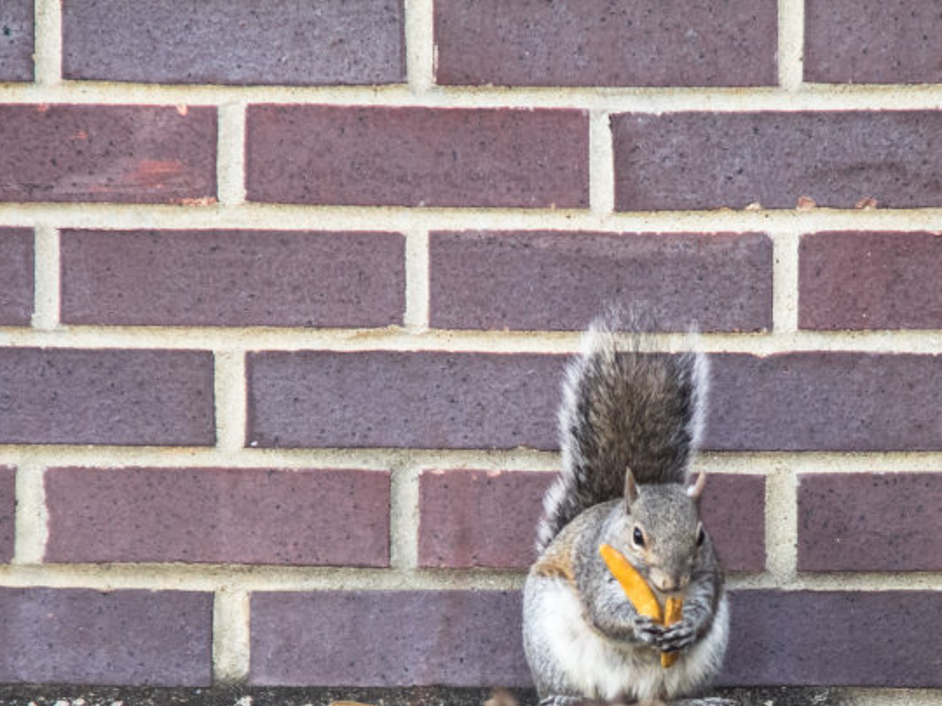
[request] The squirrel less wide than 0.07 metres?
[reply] No
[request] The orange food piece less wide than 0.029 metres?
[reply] Yes
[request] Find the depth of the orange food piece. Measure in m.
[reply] Around 0.997 metres.
